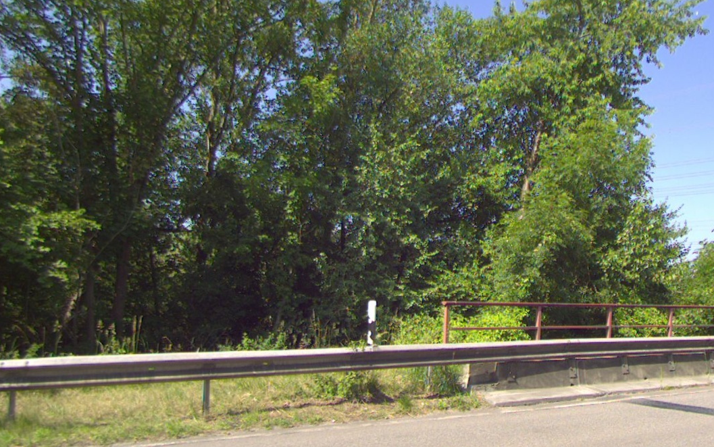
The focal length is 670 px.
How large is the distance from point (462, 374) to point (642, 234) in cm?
793

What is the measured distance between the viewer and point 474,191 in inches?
820

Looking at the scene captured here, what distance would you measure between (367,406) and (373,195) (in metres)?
10.2

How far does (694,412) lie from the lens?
8408 millimetres

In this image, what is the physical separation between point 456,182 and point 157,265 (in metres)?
10.2

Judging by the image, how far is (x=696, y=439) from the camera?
680cm

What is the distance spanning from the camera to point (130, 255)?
19.8 meters

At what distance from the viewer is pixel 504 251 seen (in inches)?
703

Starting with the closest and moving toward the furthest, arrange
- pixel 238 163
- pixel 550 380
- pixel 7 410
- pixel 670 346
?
pixel 7 410
pixel 550 380
pixel 670 346
pixel 238 163

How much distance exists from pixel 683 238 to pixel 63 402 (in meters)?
17.8

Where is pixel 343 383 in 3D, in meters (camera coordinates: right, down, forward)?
(-0.18, 2.06, 8.78)

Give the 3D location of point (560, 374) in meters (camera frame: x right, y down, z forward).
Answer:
(3.32, 2.36, 10.50)

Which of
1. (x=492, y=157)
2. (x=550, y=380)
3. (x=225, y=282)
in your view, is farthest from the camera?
(x=492, y=157)

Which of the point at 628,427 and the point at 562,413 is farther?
the point at 562,413

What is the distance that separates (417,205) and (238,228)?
5.62 meters

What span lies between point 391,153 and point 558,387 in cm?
903

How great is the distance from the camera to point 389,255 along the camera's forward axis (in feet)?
60.2

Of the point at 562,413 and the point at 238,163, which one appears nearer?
the point at 562,413

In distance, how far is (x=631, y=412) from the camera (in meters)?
8.29

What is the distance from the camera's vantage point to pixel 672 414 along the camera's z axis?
823cm

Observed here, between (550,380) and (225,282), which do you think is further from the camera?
(225,282)

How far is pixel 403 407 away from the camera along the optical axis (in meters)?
8.40

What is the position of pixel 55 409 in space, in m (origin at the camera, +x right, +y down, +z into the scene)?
(-3.53, 2.09, 7.80)
